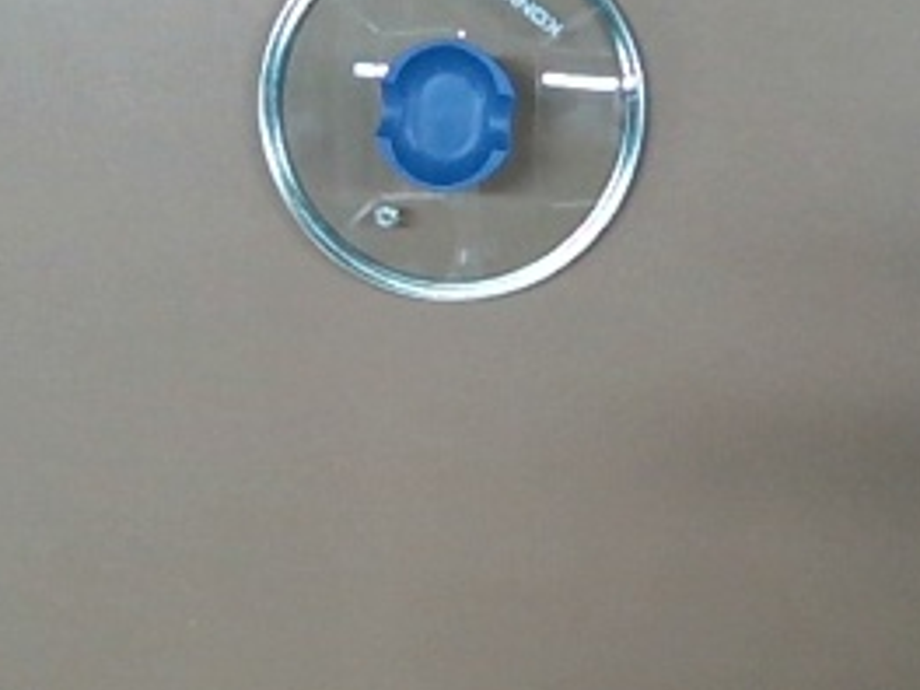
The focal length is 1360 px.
[INFO] the blue knob at (446,92) - width: 54mm
[INFO] depth of the blue knob at (446,92): 556mm
